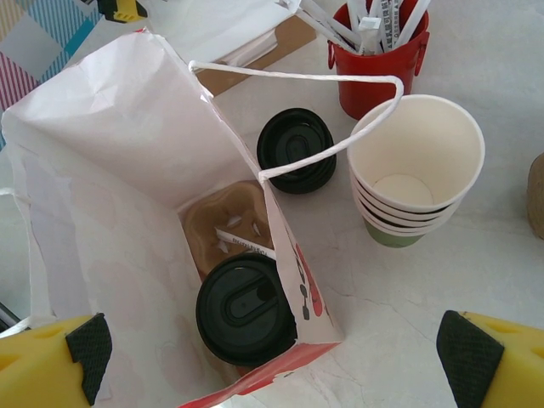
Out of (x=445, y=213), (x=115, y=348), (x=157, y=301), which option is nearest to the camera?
(x=115, y=348)

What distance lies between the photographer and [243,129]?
1.589 ft

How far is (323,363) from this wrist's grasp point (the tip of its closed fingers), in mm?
295

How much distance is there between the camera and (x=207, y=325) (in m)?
0.263

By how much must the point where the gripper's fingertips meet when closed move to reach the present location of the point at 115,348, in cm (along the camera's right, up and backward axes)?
(-9.4, -5.2, -10.8)

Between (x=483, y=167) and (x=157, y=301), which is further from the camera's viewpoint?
(x=483, y=167)

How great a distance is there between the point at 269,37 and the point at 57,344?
1.584ft

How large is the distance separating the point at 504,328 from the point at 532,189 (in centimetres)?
30.0

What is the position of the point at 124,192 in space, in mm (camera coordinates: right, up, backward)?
(-134, 12, -311)

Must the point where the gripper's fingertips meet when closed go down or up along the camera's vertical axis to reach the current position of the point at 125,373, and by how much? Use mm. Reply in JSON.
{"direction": "down", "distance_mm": 66}

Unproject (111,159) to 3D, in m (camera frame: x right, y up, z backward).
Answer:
(-0.134, 0.039, -0.285)

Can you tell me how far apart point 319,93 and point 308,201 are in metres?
0.165

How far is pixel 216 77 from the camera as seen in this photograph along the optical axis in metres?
0.490

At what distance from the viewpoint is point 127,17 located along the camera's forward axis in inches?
19.69

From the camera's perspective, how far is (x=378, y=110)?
24.7cm

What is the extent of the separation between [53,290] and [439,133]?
0.271m

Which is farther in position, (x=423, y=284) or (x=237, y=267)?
(x=423, y=284)

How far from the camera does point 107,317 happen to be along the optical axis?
8.19 inches

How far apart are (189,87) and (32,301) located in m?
0.173

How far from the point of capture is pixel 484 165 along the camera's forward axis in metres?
0.380

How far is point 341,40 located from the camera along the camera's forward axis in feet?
1.128

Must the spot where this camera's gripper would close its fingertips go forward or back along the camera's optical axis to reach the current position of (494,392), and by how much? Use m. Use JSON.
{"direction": "back", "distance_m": 0.022}

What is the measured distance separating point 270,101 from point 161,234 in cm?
26.2

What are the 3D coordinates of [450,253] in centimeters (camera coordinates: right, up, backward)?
(19.7, -5.2, -35.7)

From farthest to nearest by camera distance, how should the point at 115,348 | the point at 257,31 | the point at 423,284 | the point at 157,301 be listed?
the point at 257,31 > the point at 423,284 > the point at 157,301 > the point at 115,348

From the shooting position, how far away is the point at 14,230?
53.1 cm
